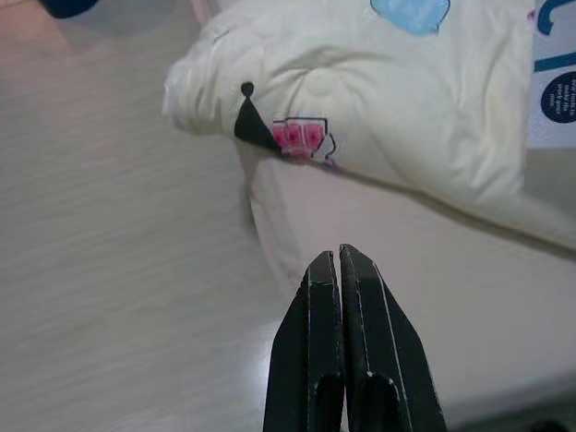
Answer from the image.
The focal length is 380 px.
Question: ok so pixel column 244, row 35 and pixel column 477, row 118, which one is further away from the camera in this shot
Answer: pixel column 244, row 35

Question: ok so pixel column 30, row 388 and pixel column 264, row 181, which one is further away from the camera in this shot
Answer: pixel column 30, row 388

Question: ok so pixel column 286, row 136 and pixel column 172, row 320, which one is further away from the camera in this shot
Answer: pixel column 172, row 320

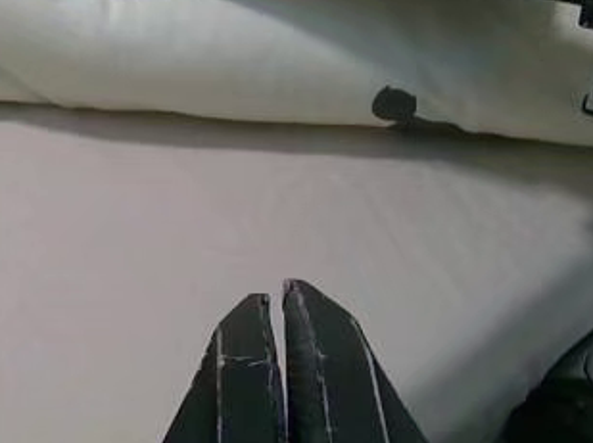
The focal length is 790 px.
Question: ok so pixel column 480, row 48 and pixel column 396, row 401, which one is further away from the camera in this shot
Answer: pixel column 480, row 48

